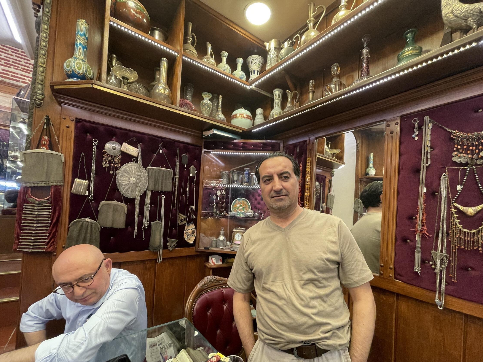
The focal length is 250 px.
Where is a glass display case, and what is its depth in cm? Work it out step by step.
Location: (230, 193)
Endpoints: (216, 251), (244, 140)
Size in the image = √((244 − 216)² + (251 − 140)²) = 114 px
True size ≈ 76.3 cm
Distance = focal length × true size / size in the image = 250 × 76.3 / 114 = 167.3 cm
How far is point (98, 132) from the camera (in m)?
1.223
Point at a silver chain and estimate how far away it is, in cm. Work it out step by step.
Location: (93, 170)
Endpoints: (90, 200), (95, 139)
Size in the image = √((95 − 90)² + (200 − 139)²) = 61 px
True size ≈ 29.9 cm
Distance = focal length × true size / size in the image = 250 × 29.9 / 61 = 122.5 cm
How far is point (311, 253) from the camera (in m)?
0.794
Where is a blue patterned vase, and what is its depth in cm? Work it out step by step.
Location: (79, 56)
Endpoints: (77, 80), (82, 19)
Size in the image = √((82 − 77)² + (80 − 19)²) = 61 px
True size ≈ 26.4 cm
Distance = focal length × true size / size in the image = 250 × 26.4 / 61 = 108.2 cm
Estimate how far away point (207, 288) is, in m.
1.061
